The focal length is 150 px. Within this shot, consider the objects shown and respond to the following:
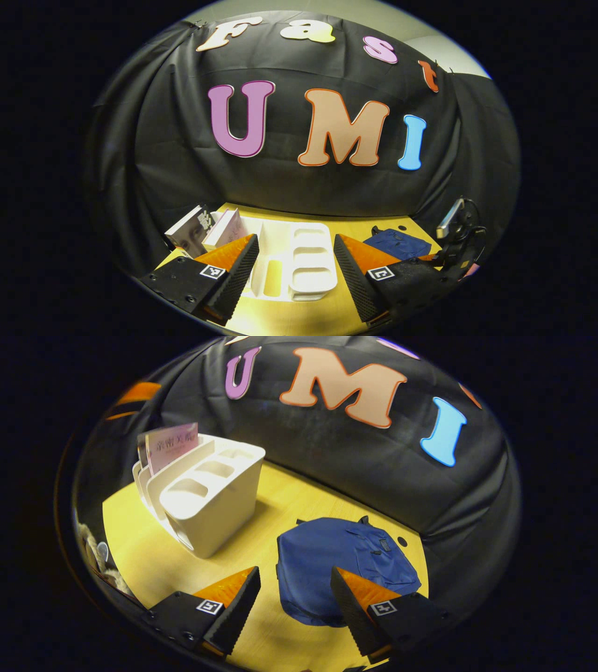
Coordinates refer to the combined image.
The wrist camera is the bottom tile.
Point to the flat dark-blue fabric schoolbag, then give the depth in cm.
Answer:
(317, 554), 31.0 cm

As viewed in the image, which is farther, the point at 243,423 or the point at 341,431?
the point at 243,423

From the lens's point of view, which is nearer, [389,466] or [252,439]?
[389,466]

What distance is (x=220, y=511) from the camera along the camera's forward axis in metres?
0.238

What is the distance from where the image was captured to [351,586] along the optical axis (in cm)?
9.9

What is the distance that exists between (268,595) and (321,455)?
1.756 feet

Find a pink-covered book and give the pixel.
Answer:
[171, 446]

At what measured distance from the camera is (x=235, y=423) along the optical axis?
20.80 inches

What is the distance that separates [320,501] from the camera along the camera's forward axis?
0.551 m

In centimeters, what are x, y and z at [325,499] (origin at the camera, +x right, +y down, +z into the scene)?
(10.2, -4.0, 57.2)

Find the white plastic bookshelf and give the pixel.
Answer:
[205, 494]

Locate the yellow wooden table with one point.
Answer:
[140, 555]

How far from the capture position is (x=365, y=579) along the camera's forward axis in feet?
0.359

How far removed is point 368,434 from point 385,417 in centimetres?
9.5

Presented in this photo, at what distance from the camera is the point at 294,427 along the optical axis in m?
0.494

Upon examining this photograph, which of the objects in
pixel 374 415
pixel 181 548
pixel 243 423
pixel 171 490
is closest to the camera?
pixel 171 490

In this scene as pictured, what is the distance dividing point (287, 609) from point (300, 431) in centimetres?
61.2

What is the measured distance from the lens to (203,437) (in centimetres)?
34.5

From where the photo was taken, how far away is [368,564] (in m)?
0.311

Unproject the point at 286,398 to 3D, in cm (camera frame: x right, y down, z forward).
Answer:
(-4.7, -45.2, 40.4)

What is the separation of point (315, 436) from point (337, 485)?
0.240 meters
